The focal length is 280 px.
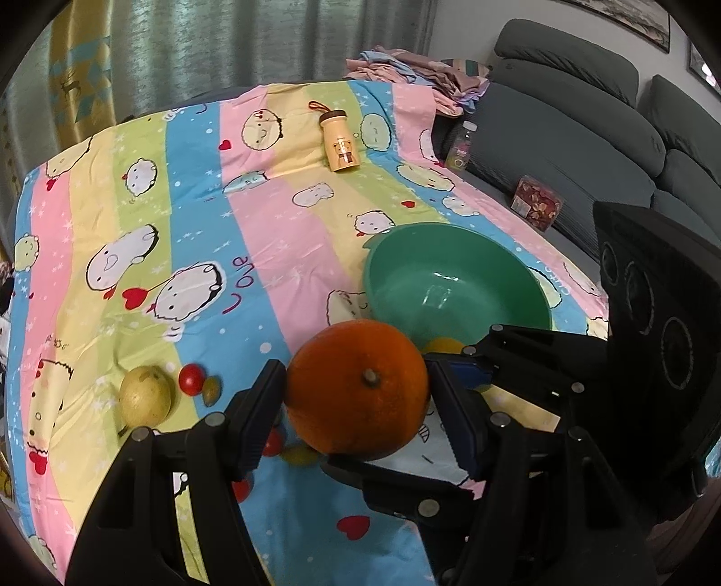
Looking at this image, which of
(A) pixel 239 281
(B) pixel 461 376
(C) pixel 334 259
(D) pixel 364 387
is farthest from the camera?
(C) pixel 334 259

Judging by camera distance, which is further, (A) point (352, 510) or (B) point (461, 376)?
(A) point (352, 510)

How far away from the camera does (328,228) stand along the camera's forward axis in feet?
1.314

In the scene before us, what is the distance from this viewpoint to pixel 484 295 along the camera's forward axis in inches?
13.57

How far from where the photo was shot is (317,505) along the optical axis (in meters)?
0.179

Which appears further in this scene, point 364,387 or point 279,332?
point 279,332

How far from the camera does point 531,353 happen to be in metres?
0.128

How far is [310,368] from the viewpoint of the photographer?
101mm

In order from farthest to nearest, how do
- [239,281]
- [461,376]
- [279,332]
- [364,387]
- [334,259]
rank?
[334,259], [239,281], [279,332], [461,376], [364,387]

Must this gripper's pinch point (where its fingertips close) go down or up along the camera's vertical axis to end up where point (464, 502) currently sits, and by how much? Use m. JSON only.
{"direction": "down", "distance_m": 0.032}

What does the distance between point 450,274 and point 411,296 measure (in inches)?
2.70

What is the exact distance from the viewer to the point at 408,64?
628 millimetres

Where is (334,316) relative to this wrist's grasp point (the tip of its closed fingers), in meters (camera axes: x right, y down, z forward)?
(-0.028, -0.013, 0.156)

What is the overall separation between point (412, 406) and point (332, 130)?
0.587 meters

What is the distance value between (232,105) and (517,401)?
71.6 cm

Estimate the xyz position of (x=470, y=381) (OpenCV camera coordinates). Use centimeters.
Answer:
(5.6, 4.5, 13.0)

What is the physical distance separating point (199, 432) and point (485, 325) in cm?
32.8

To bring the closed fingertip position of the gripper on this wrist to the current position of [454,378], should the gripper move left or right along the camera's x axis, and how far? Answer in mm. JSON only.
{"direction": "right", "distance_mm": 36}

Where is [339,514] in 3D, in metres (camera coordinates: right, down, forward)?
(-0.018, 0.181, 0.174)

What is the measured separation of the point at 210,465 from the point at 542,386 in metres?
0.132

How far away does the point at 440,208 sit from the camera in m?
0.522

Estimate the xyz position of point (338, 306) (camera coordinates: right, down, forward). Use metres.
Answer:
(-0.025, 0.012, 0.291)

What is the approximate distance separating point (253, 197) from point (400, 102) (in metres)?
0.477

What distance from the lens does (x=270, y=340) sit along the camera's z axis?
0.284m

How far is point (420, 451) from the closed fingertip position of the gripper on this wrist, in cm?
13.1

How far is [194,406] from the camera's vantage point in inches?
8.92

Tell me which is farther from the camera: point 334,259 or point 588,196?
point 588,196
